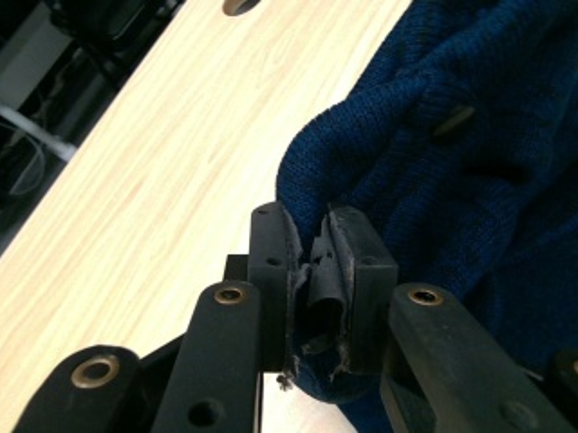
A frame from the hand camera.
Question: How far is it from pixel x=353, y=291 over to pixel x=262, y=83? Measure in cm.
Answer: Close to 27.2 cm.

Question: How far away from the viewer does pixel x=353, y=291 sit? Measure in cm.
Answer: Approximately 7.7 cm.

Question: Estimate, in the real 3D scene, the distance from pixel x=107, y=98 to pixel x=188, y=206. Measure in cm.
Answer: Approximately 157.5 cm.

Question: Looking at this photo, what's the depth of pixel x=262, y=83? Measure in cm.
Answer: I'd estimate 31.8 cm.

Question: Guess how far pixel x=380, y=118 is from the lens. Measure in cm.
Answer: 9.3 cm.

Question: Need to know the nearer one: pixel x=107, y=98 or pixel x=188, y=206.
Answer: Pixel x=188, y=206, by the look of it.

